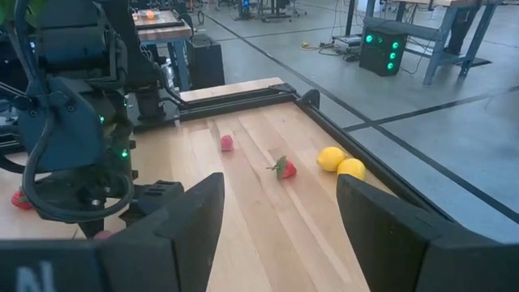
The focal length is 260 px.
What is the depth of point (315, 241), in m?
0.351
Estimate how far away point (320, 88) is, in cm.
307.3
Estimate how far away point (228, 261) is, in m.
0.331
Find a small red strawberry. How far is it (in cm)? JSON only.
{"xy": [285, 169], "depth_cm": 45.4}
